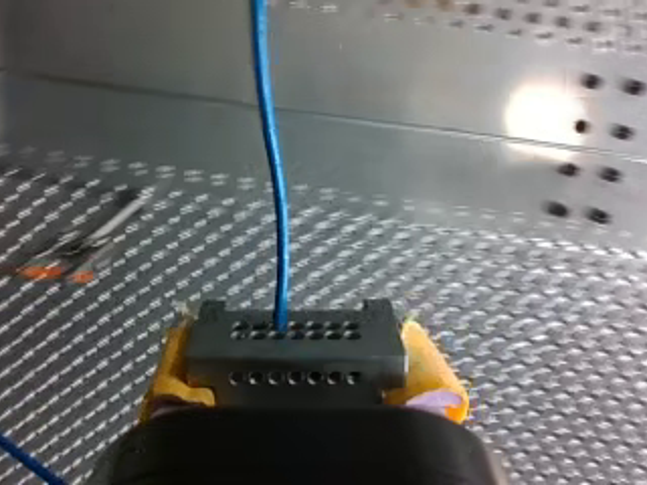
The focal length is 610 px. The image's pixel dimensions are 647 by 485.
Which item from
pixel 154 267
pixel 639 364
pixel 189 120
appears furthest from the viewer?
pixel 639 364

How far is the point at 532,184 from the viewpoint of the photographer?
450 mm

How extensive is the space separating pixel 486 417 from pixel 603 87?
0.870 ft

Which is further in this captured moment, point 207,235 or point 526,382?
point 526,382

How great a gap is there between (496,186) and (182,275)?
242mm

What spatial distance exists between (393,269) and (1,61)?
1.037ft

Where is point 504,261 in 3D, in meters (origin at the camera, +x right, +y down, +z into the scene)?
(0.135, 0.015, 0.466)

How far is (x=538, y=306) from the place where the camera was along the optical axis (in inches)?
18.79

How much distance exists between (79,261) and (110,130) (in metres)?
0.156

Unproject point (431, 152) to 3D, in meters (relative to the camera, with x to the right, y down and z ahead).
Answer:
(0.077, -0.064, 0.441)

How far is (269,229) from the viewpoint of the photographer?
455 millimetres

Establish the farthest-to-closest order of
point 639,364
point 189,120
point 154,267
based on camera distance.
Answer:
point 639,364
point 154,267
point 189,120

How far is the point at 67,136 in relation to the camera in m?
0.429

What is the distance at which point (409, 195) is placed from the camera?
0.449m

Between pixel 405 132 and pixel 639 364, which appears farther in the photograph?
pixel 639 364

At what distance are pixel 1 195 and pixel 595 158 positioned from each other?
43.0 centimetres

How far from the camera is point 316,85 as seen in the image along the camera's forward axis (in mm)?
424

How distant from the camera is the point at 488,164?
1.458ft

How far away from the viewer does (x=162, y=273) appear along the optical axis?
18.20 inches

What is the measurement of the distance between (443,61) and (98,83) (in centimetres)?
23.8

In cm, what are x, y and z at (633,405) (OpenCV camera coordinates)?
(24.9, 13.1, 50.4)

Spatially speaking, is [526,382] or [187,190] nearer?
[187,190]

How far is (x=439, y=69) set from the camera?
1.392 ft
